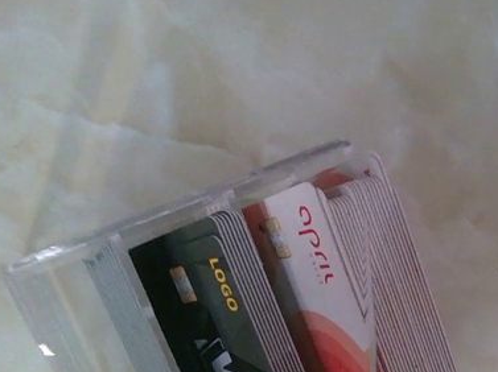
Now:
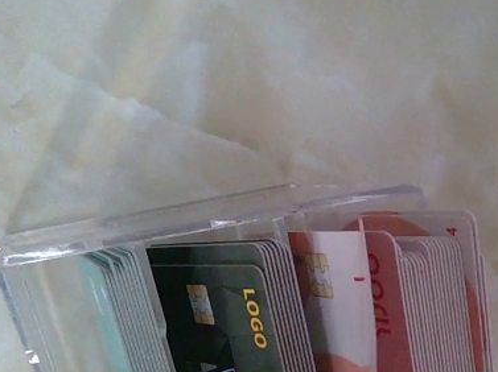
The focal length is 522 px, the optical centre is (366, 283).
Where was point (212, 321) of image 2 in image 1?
[194, 298]
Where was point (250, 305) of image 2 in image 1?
[217, 273]
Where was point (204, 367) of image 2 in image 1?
[198, 343]
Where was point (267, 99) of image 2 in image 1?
[229, 102]
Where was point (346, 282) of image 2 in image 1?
[295, 239]
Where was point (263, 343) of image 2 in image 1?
[234, 306]
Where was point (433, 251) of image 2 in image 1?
[357, 193]
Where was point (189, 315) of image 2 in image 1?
[177, 298]
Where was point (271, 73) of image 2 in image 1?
[229, 78]
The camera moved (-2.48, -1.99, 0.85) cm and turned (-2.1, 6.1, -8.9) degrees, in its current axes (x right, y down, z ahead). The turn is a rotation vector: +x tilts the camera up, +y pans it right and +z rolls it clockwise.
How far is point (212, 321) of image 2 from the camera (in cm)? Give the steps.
Same point in image 1: (194, 298)
Lens distortion: small
Corrected for the turn = (194, 298) rotated by (2.1, -6.1, 8.9) degrees = (131, 247)
Parallax in x = 131 - 212 = -81 px
Pixels from centre = 131 - 366 = -235 px
Depth = (focal length * move right - pixels from centre * move ahead) / parallax = (522 * (-2.48) - (-235) * 0.85) / (-81) = (-1294.56 - (-199.75)) / (-81) = -1094.81 / (-81) = 13.5 cm
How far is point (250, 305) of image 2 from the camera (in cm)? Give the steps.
Same point in image 1: (217, 273)
Lens distortion: small
Corrected for the turn = (217, 273) rotated by (2.1, -6.1, 8.9) degrees = (160, 225)
Parallax in x = 160 - 250 = -90 px
Pixels from centre = 160 - 366 = -206 px
Depth = (focal length * move right - pixels from centre * move ahead) / parallax = (522 * (-2.48) - (-206) * 0.85) / (-90) = (-1294.56 - (-175.1)) / (-90) = -1119.46 / (-90) = 12.4 cm
